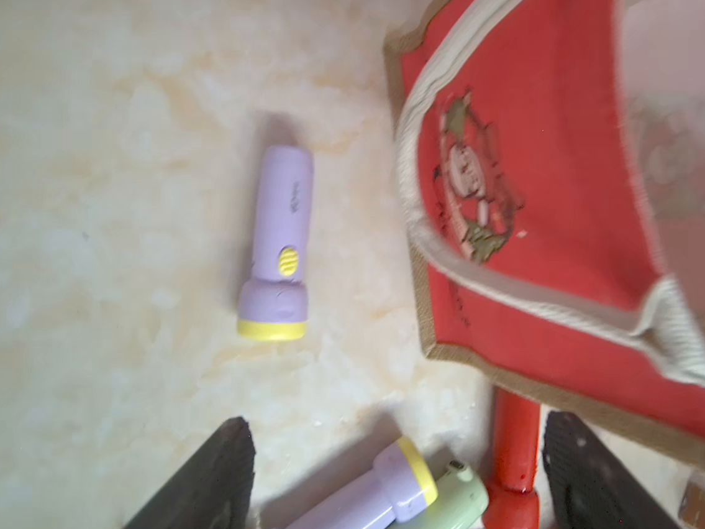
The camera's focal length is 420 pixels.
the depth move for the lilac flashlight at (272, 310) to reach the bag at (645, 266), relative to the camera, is closer
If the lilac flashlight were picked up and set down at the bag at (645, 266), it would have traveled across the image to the right.
